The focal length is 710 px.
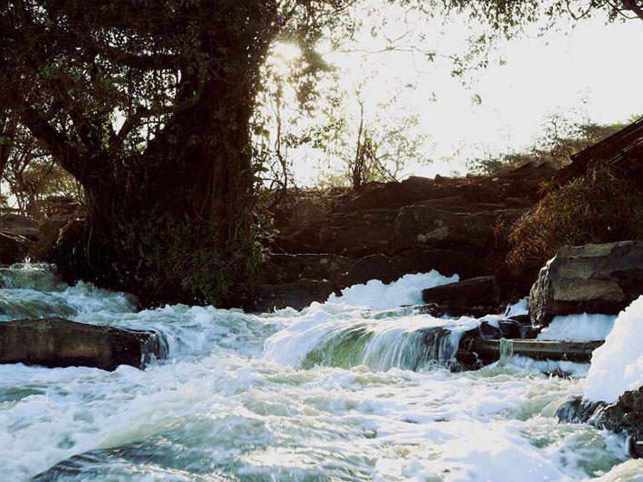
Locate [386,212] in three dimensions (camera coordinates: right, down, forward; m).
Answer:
(1.76, -0.76, 19.32)

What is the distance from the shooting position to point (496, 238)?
44.7 ft

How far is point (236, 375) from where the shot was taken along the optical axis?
673cm

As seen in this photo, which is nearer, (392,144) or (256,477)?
(256,477)

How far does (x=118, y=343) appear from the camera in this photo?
7.79 meters

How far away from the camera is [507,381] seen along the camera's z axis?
6.51 m

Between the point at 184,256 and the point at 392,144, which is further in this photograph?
the point at 392,144

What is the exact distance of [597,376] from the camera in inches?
204

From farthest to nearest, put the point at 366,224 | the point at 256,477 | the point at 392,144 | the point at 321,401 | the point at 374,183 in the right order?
the point at 392,144, the point at 374,183, the point at 366,224, the point at 321,401, the point at 256,477

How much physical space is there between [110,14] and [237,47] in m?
2.21

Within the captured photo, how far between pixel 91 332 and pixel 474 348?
4.08m

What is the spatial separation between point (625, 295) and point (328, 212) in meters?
13.1

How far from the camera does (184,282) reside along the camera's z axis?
44.3ft

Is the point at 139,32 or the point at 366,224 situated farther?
the point at 366,224

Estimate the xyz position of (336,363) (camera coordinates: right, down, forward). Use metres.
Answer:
(0.17, 1.37, 7.99)

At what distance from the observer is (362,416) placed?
17.7ft

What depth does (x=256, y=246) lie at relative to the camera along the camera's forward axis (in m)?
14.3

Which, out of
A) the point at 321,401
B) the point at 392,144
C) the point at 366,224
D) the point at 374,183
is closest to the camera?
the point at 321,401

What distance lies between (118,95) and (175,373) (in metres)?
6.34

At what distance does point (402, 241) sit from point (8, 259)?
9.45 meters

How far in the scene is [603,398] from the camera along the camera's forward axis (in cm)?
506

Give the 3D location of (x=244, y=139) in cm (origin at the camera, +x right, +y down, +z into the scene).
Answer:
(-152, -200, 1409)

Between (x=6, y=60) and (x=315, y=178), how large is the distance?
22.7 metres
